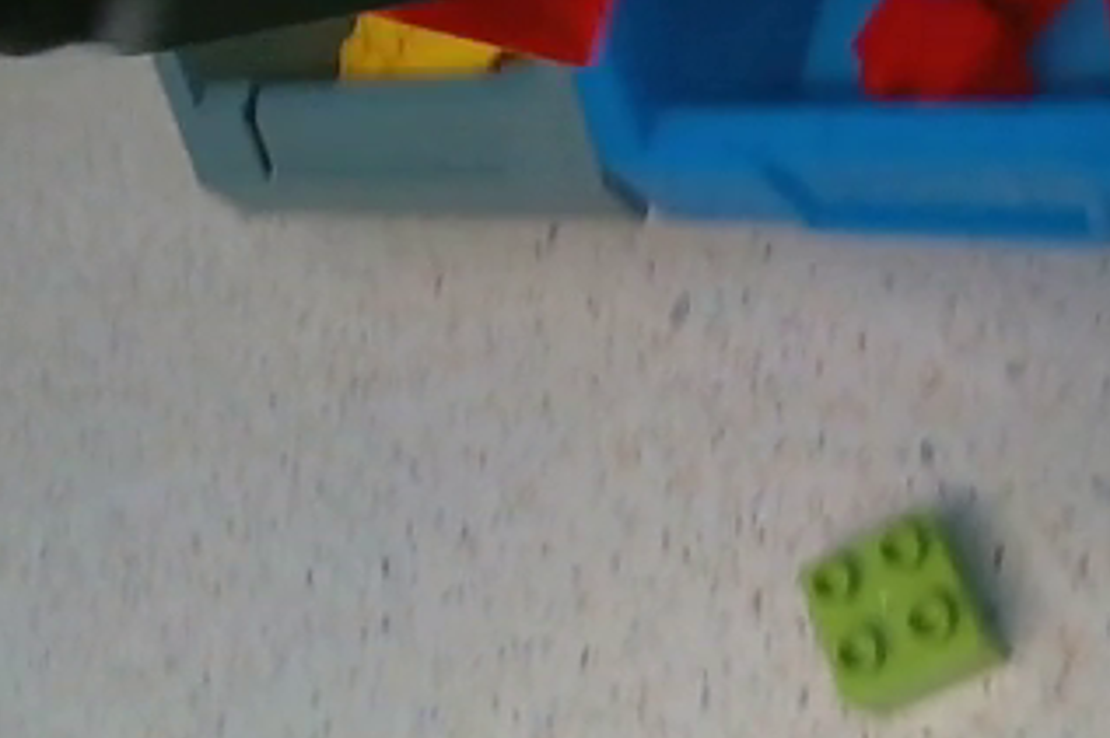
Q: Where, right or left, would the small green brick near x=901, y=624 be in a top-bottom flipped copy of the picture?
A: right
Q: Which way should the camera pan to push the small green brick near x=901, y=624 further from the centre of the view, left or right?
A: left
